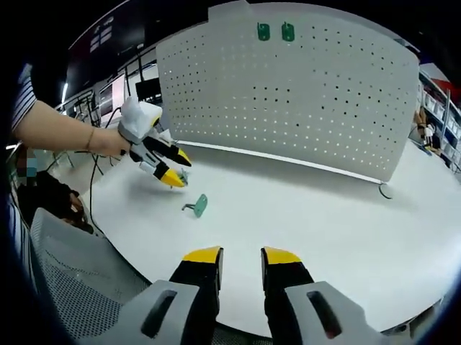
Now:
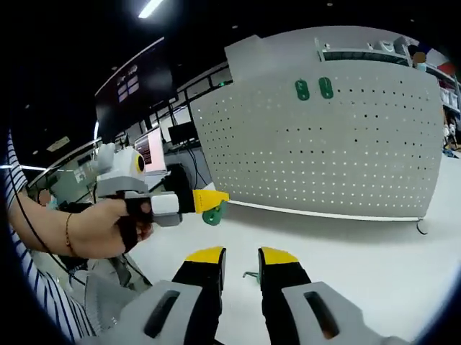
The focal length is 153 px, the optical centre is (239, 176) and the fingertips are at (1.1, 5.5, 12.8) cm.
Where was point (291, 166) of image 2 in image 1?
[253, 110]
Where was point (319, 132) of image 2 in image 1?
[279, 71]
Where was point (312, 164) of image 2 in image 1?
[273, 104]
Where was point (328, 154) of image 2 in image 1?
[290, 95]
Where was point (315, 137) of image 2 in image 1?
[274, 76]
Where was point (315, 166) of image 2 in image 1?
[278, 109]
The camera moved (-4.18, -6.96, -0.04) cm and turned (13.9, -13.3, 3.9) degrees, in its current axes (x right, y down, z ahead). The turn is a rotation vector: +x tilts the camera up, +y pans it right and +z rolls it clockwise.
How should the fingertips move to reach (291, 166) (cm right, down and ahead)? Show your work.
Match in image 1: (253, 110)
Lens distortion: too large to triangulate
Depth ~ 35.3 cm
Right of the camera ~ 12.5 cm
Down from the camera ~ -2.4 cm
From the fingertips = (right, down, depth) - fingertips = (12.5, -2.4, 35.3) - (1.1, 5.5, 12.8) = (11.4, -7.9, 22.5) cm
Would closing now pinch that exact spot? no
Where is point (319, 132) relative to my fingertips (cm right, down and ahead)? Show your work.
Match in image 1: (279, 71)
Lens distortion: too large to triangulate
Depth ~ 27.9 cm
Right of the camera ~ 16.7 cm
Down from the camera ~ -9.2 cm
From the fingertips = (right, down, depth) - fingertips = (16.7, -9.2, 27.9) - (1.1, 5.5, 12.8) = (15.6, -14.7, 15.1) cm
Would closing now pinch that exact spot? no
